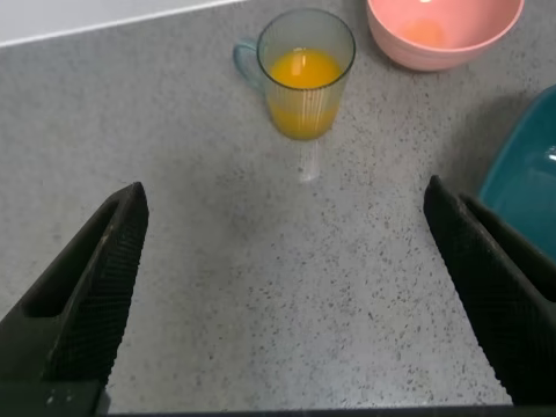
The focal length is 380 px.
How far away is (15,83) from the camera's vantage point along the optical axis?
0.457m

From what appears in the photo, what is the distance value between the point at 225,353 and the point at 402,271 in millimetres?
188

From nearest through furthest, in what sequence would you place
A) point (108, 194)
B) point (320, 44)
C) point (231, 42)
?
1. point (320, 44)
2. point (108, 194)
3. point (231, 42)

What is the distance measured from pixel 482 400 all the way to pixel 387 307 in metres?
0.108

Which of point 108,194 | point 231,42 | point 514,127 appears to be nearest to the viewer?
point 514,127

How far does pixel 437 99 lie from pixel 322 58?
0.145 meters

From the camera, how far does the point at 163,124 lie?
429mm

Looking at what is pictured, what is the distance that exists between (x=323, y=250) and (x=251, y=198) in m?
0.092

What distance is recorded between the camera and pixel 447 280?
1.194ft

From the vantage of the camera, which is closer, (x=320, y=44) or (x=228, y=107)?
(x=320, y=44)

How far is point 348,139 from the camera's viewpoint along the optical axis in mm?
411

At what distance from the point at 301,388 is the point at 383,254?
0.148 meters

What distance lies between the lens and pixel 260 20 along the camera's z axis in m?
0.464

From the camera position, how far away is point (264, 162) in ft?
1.339

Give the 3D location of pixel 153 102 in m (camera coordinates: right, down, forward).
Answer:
(-0.149, -0.127, 0.438)

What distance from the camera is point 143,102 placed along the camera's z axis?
43.9 cm

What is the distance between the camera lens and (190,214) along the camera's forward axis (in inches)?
15.55

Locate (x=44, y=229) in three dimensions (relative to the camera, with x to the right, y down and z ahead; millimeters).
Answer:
(-258, 24, 398)

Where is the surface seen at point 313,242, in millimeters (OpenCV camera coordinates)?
(35, 34, 380)

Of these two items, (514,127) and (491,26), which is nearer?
(514,127)

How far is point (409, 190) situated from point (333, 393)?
0.210 m

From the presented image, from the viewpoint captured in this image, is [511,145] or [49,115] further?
[49,115]

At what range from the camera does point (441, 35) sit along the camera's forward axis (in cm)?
43.2
